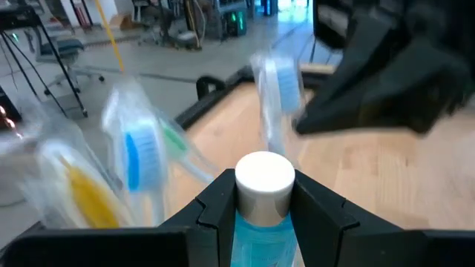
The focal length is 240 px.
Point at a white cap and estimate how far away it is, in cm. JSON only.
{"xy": [264, 169], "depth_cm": 9.1}
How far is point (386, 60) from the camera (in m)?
0.141
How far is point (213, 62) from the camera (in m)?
3.328
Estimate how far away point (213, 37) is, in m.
4.417
